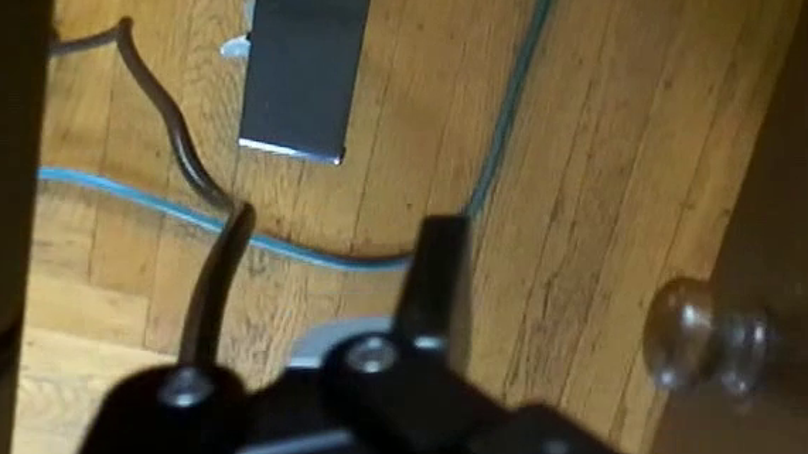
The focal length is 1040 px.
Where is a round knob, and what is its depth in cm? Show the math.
Pixel: (706, 341)
Endpoints: (703, 381), (711, 291)
Apparent span = √((711 − 703)² + (381 − 291)²) = 90 px
True span ≈ 2.1 cm
Distance from the camera = focal length × true span / apparent span = 1040 × 2.1 / 90 = 24.3 cm
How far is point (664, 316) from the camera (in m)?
0.242
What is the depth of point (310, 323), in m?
0.906
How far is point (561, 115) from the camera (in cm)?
84.6
